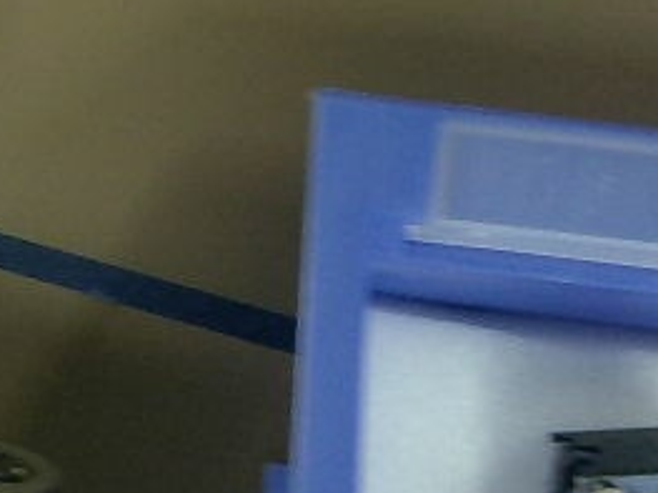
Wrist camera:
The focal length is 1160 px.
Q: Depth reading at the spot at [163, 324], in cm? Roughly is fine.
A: 32
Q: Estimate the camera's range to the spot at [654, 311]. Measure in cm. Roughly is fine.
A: 27
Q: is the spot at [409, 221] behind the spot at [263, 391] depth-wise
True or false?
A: False.
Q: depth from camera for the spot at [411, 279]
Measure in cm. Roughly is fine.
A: 26
